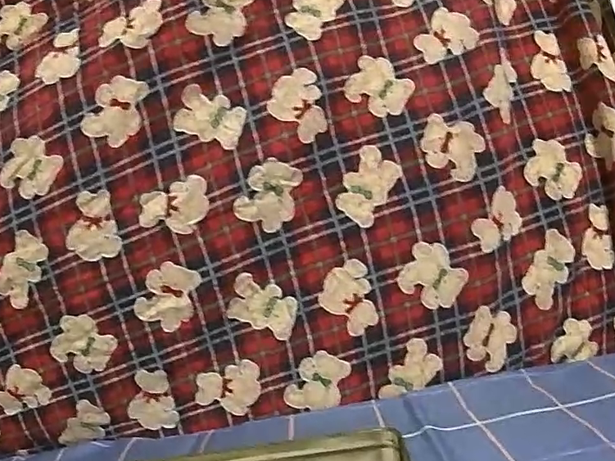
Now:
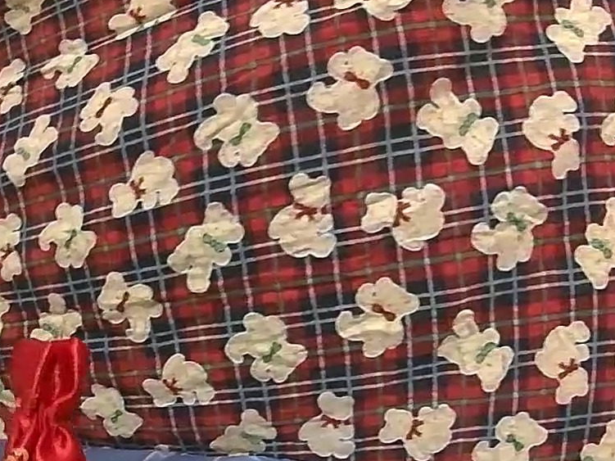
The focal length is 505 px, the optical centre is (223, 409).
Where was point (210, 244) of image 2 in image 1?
[23, 266]
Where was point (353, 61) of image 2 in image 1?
[115, 88]
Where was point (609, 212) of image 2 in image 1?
[363, 159]
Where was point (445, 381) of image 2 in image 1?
[242, 339]
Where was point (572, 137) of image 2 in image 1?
[314, 104]
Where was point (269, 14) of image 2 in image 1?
[49, 64]
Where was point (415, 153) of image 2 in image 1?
[176, 152]
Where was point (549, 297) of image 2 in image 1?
[320, 245]
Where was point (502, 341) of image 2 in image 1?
[284, 293]
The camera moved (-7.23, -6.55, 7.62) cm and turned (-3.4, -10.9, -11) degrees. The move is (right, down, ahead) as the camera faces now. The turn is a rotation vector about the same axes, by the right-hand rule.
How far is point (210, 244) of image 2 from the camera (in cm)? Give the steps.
In image 1: (23, 266)
Lens distortion: too large to triangulate
Depth by eye ≈ 45.2 cm
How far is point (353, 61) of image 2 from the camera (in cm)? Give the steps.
In image 1: (115, 88)
Lens distortion: too large to triangulate
Depth by eye ≈ 34.5 cm
